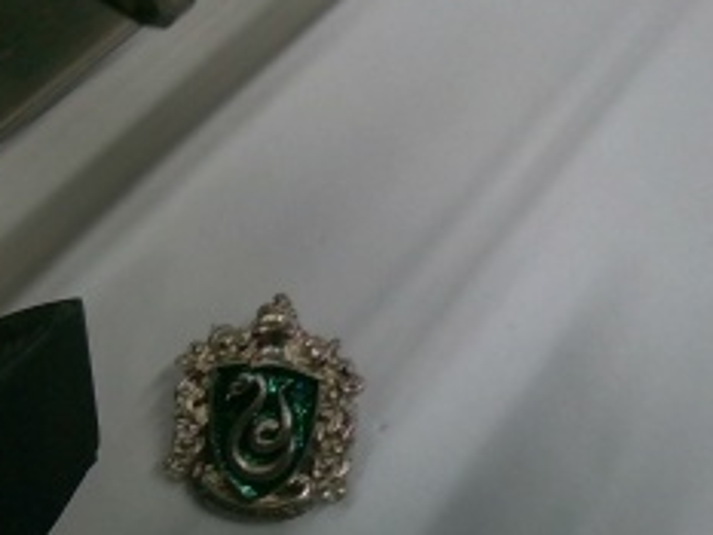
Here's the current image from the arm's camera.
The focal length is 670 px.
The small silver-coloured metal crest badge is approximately 3.3 cm in width.
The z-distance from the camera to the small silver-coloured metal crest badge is 12.2 cm.
